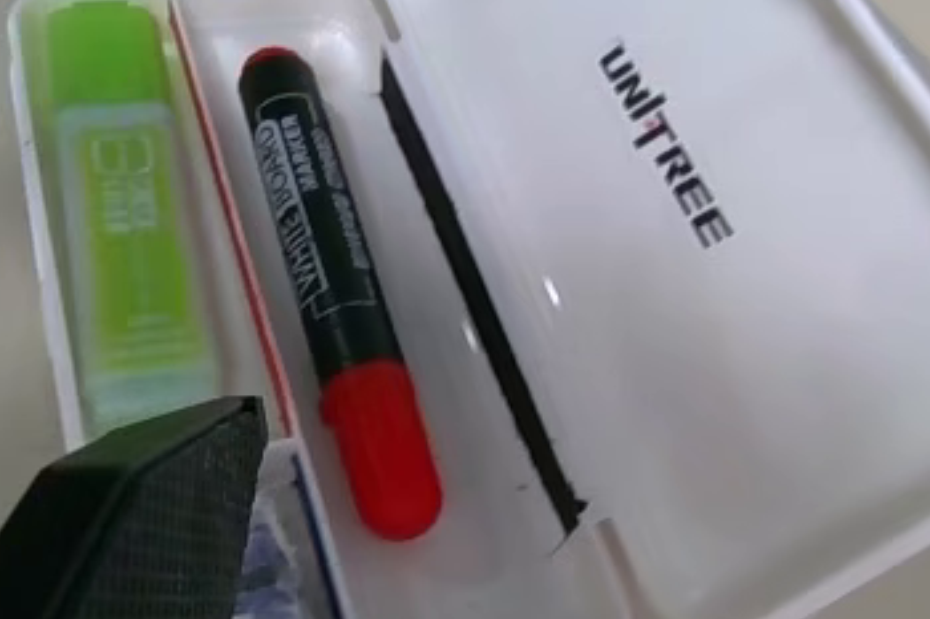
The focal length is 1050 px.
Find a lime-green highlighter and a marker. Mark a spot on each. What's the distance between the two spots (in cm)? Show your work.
Lime-green highlighter: pixel (136, 301), depth ~ 21.3 cm
Marker: pixel (373, 413), depth ~ 21.1 cm
Gap across the image ~ 5.3 cm
Depth gap = 21.3 - 21.1 = 0.2 cm
Distance = sqrt(gap across the image**2 + depth gap**2) = sqrt(5.3**2 + 0.2**2) = 5.3 cm
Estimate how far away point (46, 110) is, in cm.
23.9
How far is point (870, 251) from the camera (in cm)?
17.5
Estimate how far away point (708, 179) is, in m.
0.202
